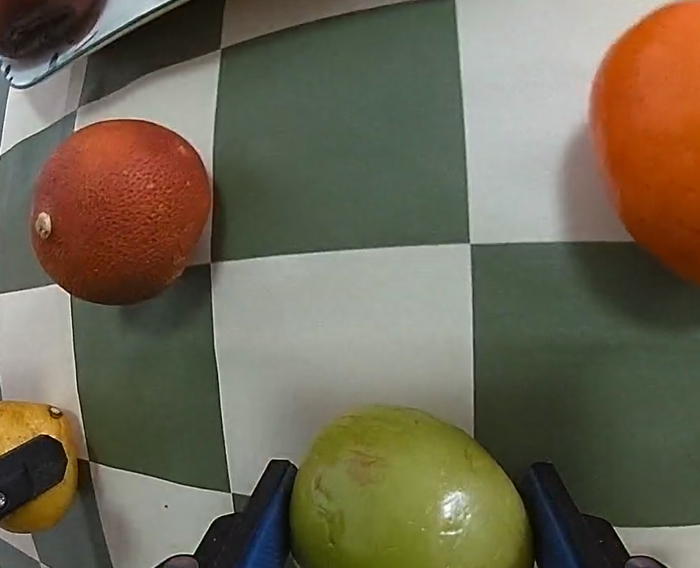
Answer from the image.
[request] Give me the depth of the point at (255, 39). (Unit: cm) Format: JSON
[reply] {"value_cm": 14.5}
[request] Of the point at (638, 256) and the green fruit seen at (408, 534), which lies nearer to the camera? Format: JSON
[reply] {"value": "green fruit seen at (408, 534)"}
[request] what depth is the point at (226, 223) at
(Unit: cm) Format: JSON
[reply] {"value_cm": 14.7}
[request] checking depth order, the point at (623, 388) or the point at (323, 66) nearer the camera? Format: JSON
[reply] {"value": "point at (623, 388)"}
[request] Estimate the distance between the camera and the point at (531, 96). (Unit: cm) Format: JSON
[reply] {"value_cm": 11.3}
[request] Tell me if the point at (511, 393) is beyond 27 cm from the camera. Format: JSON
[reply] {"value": false}
